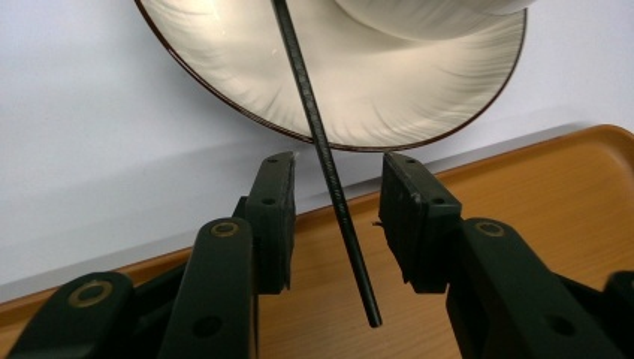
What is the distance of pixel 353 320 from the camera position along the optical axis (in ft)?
0.441

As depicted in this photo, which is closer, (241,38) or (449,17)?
(449,17)

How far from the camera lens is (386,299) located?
14.0 centimetres

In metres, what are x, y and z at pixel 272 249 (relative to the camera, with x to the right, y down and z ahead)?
(-0.011, 0.017, 0.078)

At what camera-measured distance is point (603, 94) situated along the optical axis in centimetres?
20.4

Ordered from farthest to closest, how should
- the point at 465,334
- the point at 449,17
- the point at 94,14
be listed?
the point at 94,14 → the point at 449,17 → the point at 465,334

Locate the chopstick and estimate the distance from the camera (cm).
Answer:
(325,145), 10.7 cm

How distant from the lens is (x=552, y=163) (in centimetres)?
17.8

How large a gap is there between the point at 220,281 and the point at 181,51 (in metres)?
0.091

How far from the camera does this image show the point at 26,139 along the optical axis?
120mm

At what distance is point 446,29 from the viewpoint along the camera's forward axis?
116 millimetres

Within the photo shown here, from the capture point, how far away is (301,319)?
0.425 feet

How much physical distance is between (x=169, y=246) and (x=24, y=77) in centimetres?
8.5

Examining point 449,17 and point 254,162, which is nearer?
point 449,17

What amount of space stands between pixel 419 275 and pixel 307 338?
6.8cm

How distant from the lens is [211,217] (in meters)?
0.132

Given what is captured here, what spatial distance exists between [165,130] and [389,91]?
0.102 metres

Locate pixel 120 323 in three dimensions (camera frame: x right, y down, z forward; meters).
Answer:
(-0.034, 0.025, 0.055)
